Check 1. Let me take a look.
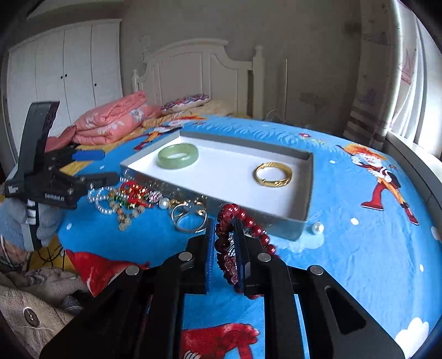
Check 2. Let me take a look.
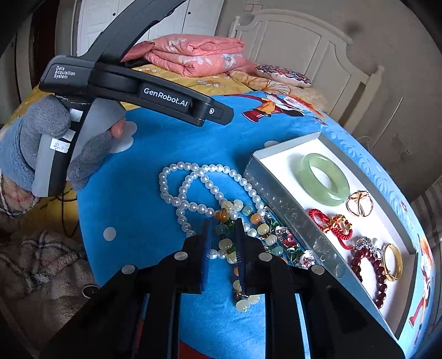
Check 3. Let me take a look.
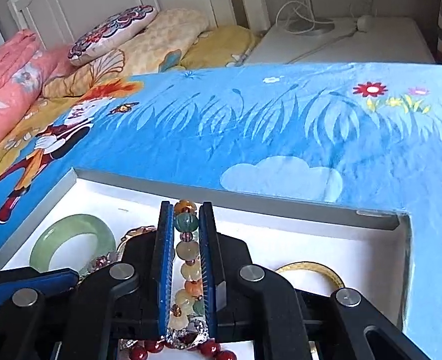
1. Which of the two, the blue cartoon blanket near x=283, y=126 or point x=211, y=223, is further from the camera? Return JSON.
{"estimate": "blue cartoon blanket near x=283, y=126"}
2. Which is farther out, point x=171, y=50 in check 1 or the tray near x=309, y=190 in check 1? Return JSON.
{"estimate": "point x=171, y=50 in check 1"}
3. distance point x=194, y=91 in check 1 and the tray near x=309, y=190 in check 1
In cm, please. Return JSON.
{"estimate_cm": 143.0}
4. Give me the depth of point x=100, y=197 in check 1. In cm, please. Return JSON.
{"estimate_cm": 22.2}
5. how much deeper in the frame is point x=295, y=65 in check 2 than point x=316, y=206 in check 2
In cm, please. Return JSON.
{"estimate_cm": 82.3}
